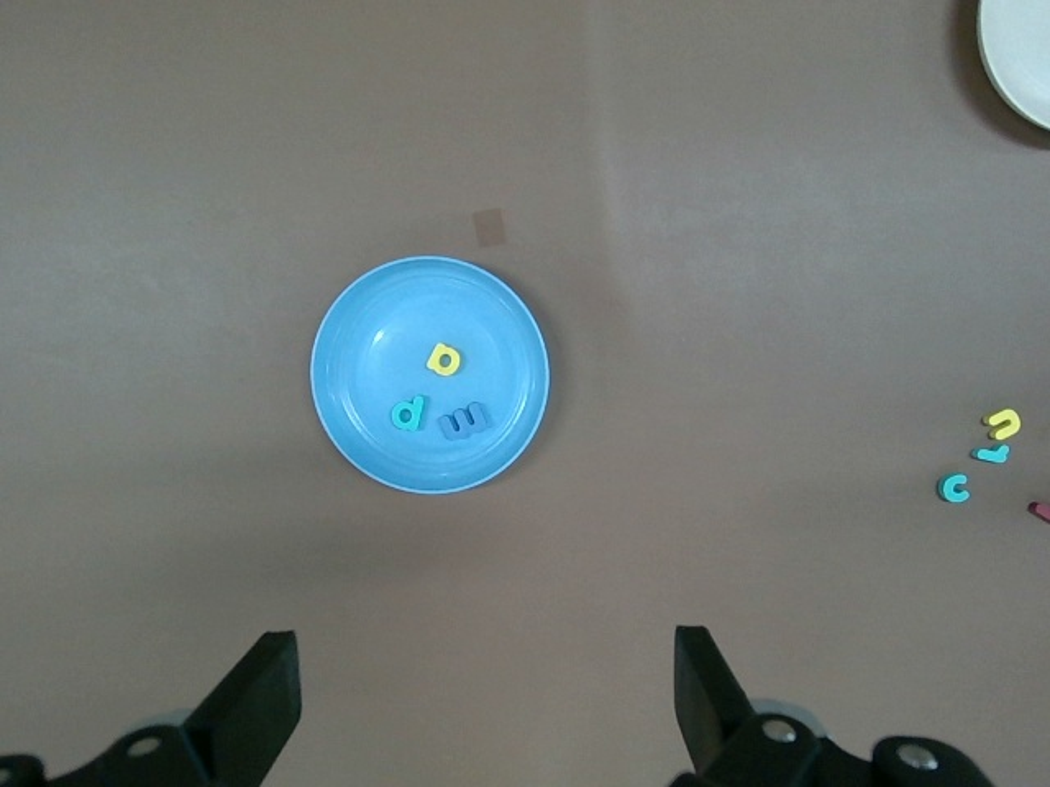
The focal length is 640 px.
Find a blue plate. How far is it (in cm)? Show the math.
Location: (366, 345)
Edge pixels: (310, 375), (550, 375)
Apparent span = 550 − 310 = 240 px
Real span ≈ 19.9 cm
Depth = focal length × real span ÷ apparent span = 640 × 19.9 ÷ 240 = 53.1 cm
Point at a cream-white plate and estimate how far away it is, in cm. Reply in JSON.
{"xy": [1024, 58], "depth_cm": 50.7}
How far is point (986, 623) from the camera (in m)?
0.572
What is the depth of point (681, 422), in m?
0.553
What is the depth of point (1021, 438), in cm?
55.2
